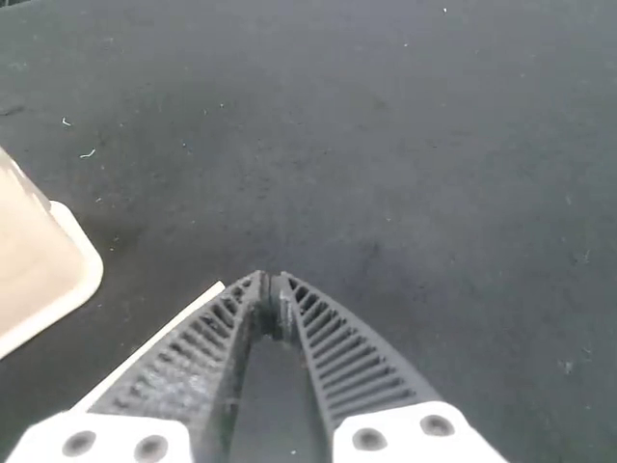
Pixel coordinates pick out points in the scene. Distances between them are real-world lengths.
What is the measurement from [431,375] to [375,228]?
0.070m

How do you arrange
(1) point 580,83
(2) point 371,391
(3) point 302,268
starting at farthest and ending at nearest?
(1) point 580,83, (3) point 302,268, (2) point 371,391

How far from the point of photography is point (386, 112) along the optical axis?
24.9 cm

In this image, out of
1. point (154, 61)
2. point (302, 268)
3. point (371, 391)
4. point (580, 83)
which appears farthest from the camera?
point (154, 61)

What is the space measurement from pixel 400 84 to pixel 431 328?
0.486 ft

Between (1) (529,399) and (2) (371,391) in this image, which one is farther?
(1) (529,399)

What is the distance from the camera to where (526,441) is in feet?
0.518

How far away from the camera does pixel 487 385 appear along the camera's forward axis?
169 millimetres

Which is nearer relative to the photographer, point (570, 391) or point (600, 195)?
point (570, 391)

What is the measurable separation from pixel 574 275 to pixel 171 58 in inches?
10.44

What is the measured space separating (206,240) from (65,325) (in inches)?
2.86

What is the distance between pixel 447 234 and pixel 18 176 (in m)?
0.183

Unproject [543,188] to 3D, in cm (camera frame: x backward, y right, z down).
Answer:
(-21.2, 11.6, -1.8)

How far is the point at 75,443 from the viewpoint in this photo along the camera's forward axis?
0.239ft

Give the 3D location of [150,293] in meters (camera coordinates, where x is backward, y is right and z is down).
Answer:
(-0.202, -0.070, 0.031)

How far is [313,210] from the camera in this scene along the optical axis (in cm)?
21.8

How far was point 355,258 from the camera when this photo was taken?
201mm

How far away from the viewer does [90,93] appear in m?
0.283

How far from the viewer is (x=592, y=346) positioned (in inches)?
6.80

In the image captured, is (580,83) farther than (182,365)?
Yes

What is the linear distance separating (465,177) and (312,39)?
141mm

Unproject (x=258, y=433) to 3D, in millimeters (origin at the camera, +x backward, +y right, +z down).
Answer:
(-166, -17, 78)

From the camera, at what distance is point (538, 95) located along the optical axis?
0.243m
